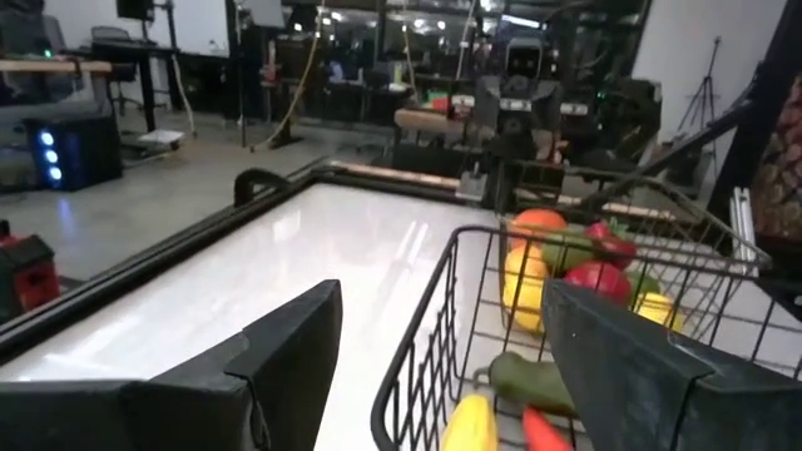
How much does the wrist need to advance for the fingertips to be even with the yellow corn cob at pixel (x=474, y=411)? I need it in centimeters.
10.3

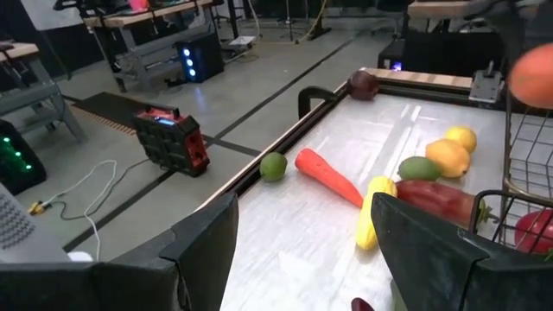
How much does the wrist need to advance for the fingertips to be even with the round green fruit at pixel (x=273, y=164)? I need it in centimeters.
35.1

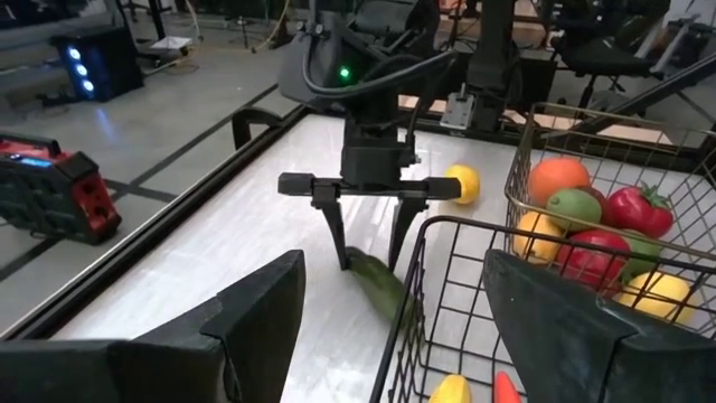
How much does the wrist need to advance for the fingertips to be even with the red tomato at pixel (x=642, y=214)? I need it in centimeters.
29.5

